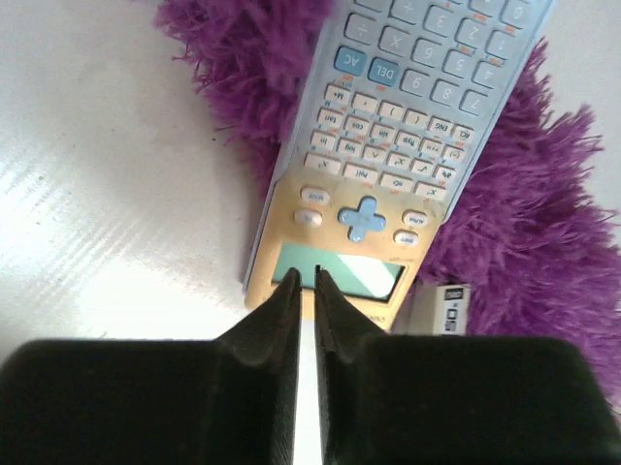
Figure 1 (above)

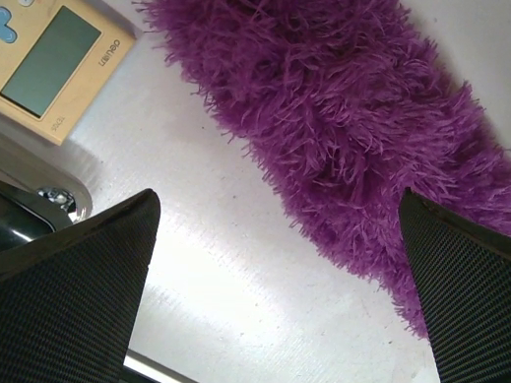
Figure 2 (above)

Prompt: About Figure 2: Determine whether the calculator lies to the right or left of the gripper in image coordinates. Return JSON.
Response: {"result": "left"}

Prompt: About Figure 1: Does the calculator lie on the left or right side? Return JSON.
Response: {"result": "right"}

